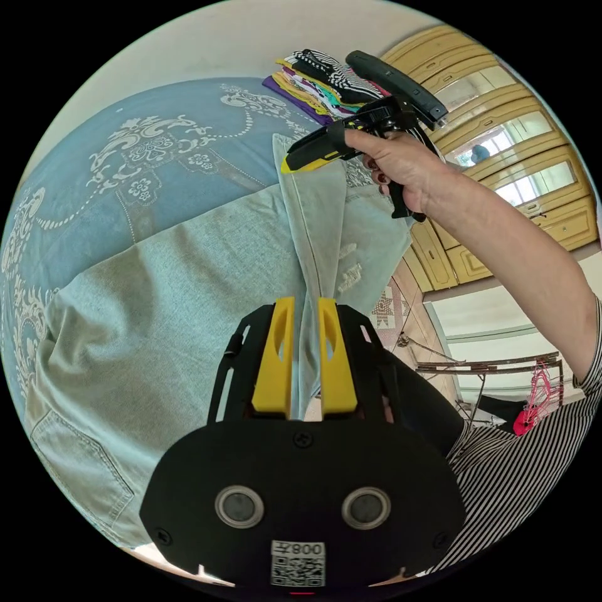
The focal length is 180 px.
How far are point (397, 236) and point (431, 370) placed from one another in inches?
44.85

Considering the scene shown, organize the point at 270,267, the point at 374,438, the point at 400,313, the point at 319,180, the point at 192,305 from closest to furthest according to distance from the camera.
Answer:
the point at 374,438 → the point at 192,305 → the point at 270,267 → the point at 319,180 → the point at 400,313

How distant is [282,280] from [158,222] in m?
0.17

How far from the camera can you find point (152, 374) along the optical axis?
0.12 metres

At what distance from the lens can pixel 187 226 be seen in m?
0.16

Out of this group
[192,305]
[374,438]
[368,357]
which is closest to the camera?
[374,438]

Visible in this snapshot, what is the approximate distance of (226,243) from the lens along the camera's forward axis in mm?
177

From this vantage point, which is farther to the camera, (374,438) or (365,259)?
(365,259)

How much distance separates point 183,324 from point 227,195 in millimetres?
179

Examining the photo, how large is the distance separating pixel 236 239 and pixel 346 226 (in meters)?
0.20

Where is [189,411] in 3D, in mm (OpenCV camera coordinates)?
(-111, 101, 132)

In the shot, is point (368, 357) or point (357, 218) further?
point (357, 218)

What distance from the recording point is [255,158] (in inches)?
9.18

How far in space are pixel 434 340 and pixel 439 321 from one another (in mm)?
215

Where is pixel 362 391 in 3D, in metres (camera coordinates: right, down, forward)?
(0.024, 0.035, 0.065)

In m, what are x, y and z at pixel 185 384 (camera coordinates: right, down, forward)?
(-0.113, 0.074, 0.137)

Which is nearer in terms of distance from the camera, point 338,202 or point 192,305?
point 192,305

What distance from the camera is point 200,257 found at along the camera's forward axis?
0.16 metres

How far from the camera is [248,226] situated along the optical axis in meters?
0.19

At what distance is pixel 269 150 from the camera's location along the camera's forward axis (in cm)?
25.1

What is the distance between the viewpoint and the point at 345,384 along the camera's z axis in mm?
69

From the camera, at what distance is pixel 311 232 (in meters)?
0.23

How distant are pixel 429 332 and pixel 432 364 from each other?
43.7 cm
